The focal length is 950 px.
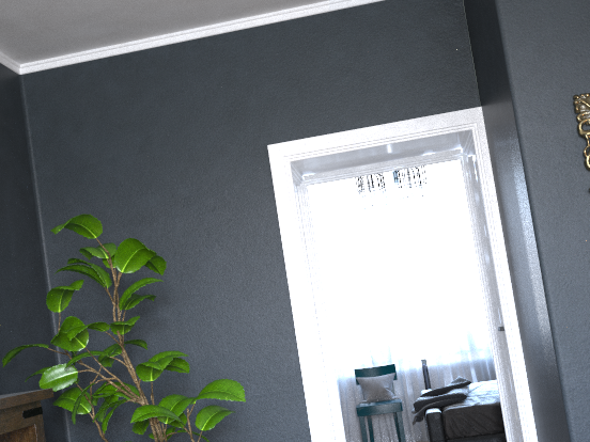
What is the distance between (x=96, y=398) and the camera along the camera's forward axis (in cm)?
420

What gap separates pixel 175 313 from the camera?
518cm

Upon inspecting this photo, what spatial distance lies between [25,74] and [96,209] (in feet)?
2.97

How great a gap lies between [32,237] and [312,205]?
15.8ft

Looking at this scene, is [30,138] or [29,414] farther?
[30,138]

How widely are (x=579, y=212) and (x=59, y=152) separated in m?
2.89

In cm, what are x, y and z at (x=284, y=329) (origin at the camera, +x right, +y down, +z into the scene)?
(-6, 59, 510)

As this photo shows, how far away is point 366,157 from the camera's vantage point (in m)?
5.78

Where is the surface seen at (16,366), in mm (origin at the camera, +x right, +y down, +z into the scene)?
(-1402, 734, 4656)

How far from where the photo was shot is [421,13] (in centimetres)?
519

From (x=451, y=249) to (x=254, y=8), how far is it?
4.92 metres

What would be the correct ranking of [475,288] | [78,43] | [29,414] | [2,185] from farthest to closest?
[475,288] > [78,43] > [2,185] > [29,414]

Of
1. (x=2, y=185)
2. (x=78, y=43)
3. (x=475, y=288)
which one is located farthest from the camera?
(x=475, y=288)

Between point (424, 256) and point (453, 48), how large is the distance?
15.0 ft

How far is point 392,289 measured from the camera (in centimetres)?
959

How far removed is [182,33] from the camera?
5303 mm

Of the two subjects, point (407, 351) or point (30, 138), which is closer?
point (30, 138)

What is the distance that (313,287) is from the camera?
19.7 ft

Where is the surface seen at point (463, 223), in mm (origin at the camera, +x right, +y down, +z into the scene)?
(1651, 32, 9522)

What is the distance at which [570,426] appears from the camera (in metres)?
3.80

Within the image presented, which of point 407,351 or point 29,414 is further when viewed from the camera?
point 407,351

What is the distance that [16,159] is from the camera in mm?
5137

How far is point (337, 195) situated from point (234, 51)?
452 cm
